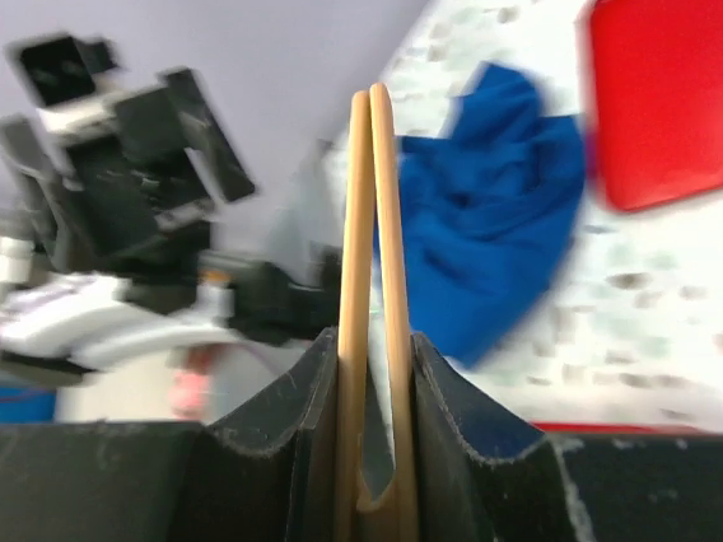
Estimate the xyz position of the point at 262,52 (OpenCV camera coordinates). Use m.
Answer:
(-0.128, -0.283, 0.657)

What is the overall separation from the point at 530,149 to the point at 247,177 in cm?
22.6

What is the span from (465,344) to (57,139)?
0.317 m

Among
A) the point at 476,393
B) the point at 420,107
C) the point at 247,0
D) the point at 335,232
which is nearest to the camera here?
the point at 476,393

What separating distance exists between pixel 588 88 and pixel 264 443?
40.2 centimetres

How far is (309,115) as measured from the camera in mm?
752

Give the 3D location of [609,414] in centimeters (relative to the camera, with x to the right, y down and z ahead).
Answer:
(16.8, 9.7, 32.9)

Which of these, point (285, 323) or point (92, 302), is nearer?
point (92, 302)

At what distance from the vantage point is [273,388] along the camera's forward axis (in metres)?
0.099

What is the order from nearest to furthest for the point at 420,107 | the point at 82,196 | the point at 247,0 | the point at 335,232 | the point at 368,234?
the point at 368,234 → the point at 82,196 → the point at 420,107 → the point at 247,0 → the point at 335,232

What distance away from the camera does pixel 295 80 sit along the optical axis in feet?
2.298

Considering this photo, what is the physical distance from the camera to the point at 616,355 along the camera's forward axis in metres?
0.332

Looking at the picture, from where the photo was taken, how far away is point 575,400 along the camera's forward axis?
0.350 meters

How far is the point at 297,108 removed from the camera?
29.03 inches

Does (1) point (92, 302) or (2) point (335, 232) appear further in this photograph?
(2) point (335, 232)

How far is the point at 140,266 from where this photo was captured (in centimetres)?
42.8

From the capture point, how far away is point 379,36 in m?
0.665

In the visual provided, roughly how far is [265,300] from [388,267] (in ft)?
1.470

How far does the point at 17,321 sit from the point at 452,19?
1.792ft

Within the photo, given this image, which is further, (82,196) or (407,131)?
(407,131)

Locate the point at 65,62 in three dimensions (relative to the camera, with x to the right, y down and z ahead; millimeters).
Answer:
(-193, -136, 333)

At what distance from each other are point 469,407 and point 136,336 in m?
0.539

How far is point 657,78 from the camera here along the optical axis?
1.106 feet
